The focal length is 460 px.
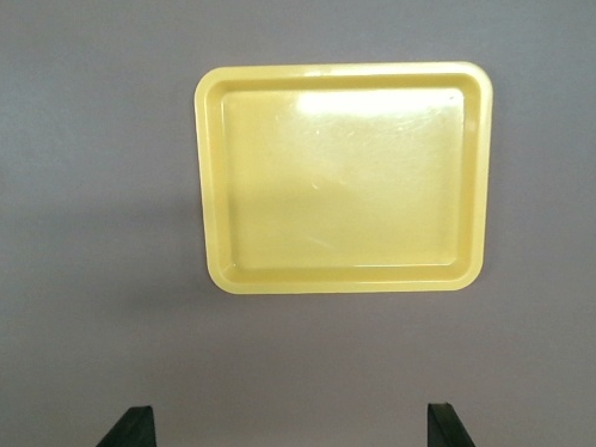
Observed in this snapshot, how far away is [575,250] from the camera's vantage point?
21.78 inches

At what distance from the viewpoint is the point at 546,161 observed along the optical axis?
1.760 feet

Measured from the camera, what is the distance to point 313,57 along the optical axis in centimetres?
53.5

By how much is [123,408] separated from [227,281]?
0.823ft

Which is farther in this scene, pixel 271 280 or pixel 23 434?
pixel 23 434

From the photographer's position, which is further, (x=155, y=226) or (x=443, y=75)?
(x=155, y=226)

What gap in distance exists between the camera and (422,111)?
53.8 centimetres

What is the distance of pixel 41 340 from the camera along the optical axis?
2.057 ft

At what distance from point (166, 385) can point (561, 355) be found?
530 millimetres

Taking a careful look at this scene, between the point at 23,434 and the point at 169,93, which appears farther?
the point at 23,434

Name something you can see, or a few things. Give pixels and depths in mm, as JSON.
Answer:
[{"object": "yellow tray", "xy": [344, 280], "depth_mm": 562}]

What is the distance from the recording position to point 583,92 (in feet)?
1.702

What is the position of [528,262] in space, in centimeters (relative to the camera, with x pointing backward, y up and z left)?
(-56.0, -4.9, -28.9)

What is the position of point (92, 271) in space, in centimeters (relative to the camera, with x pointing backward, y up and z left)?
(-60.4, -6.3, 26.3)

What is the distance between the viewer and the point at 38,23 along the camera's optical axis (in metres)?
0.550

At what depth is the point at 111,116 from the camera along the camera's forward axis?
565 millimetres

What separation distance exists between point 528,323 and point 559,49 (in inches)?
13.05

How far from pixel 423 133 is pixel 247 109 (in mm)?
208
